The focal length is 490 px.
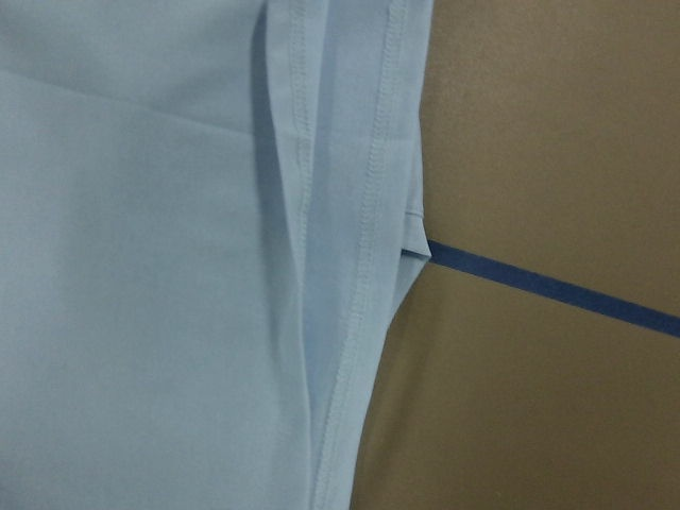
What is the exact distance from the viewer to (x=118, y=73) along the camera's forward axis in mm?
214

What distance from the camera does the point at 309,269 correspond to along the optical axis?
8.71 inches

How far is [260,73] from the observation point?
22.3 cm

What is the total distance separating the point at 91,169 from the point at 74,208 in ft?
0.060

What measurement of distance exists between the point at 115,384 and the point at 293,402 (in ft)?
0.251

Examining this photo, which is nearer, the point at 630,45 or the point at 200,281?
the point at 200,281

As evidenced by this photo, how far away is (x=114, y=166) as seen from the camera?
0.696 feet

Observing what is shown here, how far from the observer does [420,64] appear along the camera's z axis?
0.231m

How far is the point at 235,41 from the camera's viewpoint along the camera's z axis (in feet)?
0.728

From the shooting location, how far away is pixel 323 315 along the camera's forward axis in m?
0.222

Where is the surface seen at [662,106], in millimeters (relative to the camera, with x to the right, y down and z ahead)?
(164, -75, 250)

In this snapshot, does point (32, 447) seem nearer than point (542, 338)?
Yes

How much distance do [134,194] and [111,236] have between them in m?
0.020

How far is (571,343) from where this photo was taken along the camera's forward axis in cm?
24.0

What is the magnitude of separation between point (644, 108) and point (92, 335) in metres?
0.284

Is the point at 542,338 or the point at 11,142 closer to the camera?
the point at 11,142

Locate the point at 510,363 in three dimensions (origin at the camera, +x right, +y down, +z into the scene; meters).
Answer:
(0.081, 0.053, 0.235)

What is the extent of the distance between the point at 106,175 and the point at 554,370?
0.737 feet

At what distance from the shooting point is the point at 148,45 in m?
0.216

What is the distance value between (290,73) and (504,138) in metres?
0.106

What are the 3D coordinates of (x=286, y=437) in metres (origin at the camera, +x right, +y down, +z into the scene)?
(-0.024, 0.082, 0.218)
